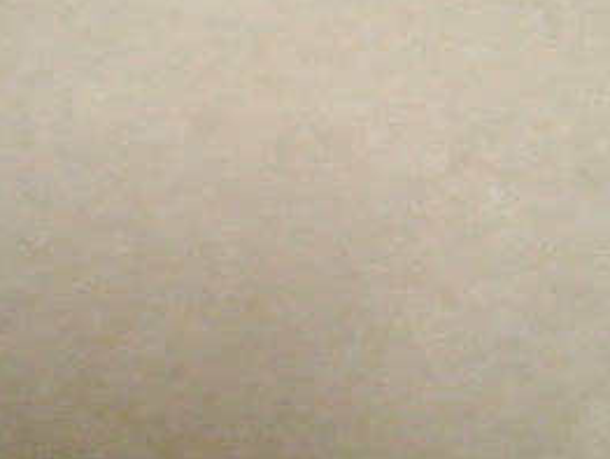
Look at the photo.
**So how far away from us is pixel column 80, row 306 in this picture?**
About 83 millimeters

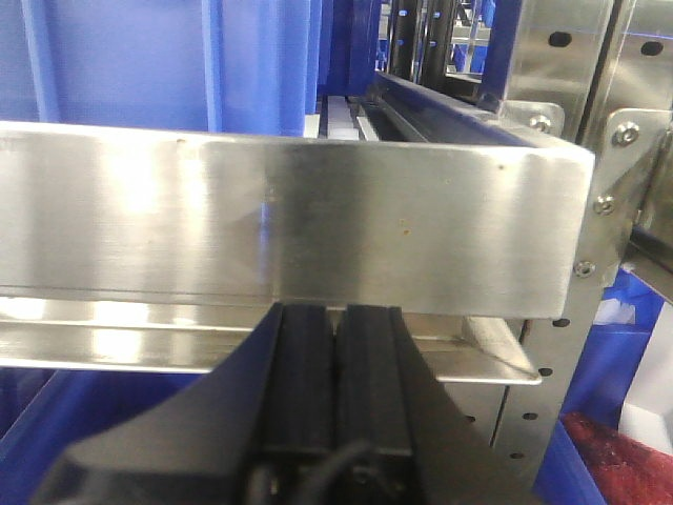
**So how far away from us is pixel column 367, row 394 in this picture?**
About 81 millimeters

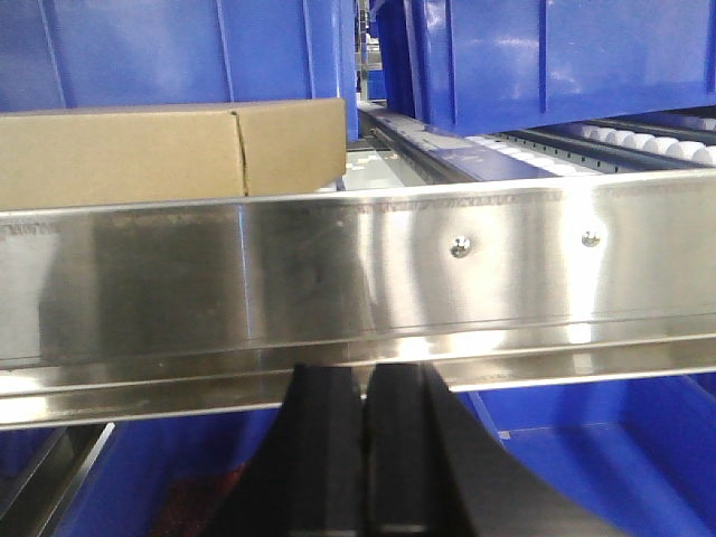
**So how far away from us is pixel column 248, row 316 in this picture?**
About 219 millimeters

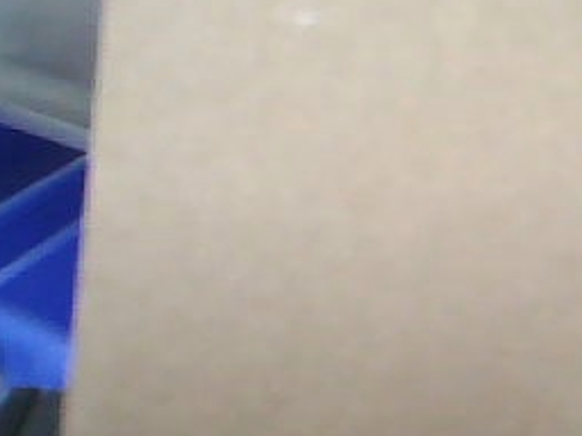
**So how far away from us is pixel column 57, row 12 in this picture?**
About 601 millimeters

